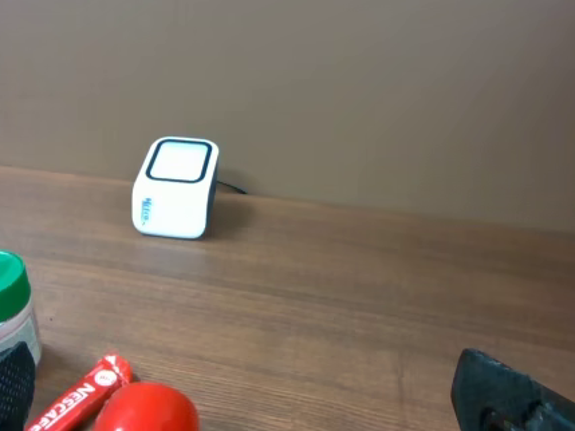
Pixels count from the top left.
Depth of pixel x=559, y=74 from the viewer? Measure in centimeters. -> Its depth is about 54.4 centimeters.
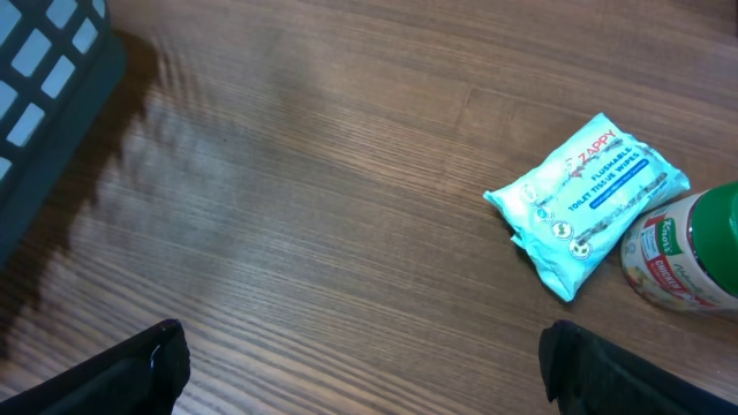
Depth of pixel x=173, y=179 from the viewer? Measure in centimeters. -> Its depth is about 27.6 centimeters.
